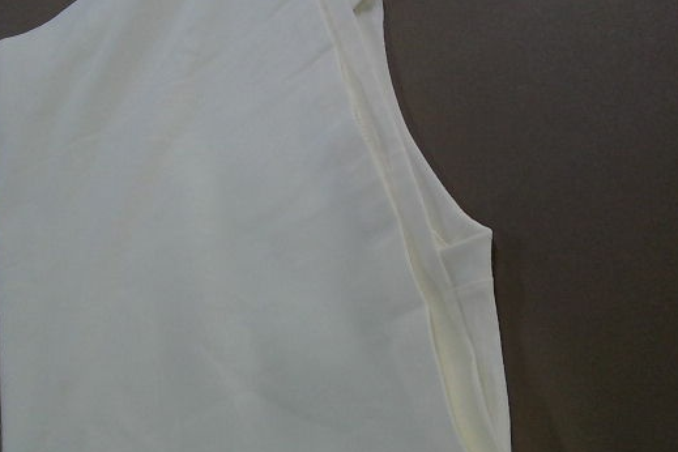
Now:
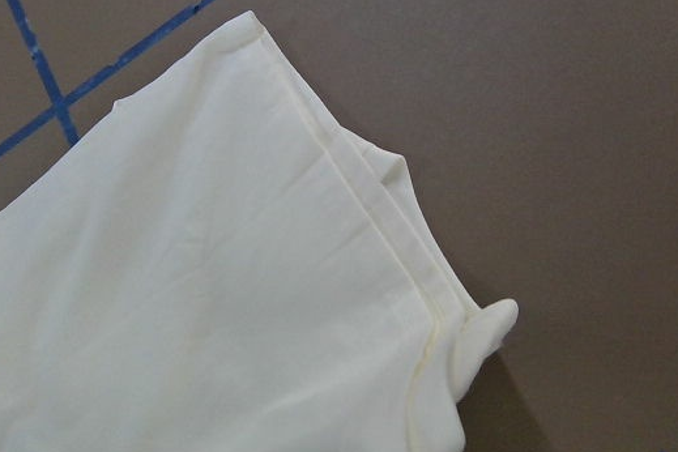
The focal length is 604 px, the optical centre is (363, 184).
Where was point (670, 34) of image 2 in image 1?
out of view
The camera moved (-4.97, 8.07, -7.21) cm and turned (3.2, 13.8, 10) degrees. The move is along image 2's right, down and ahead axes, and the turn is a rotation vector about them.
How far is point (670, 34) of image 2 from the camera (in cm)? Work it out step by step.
Same point in image 1: out of view, so can't triangulate
Depth by eye ≈ 34.5 cm
